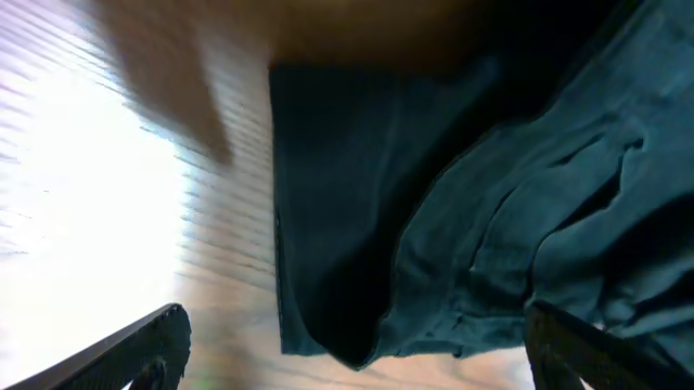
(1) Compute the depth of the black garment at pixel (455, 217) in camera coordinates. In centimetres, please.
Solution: The camera is 14.2 centimetres from the black garment at pixel (455, 217).
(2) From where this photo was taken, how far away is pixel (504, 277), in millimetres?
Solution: Roughly 181 millimetres from the viewpoint.
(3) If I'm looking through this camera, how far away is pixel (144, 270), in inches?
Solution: I'd say 5.8 inches.
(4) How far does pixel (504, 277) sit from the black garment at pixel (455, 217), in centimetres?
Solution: About 6.4 centimetres.
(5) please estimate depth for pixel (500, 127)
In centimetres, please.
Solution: It's 11.1 centimetres away.
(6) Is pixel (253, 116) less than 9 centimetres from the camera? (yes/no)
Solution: no
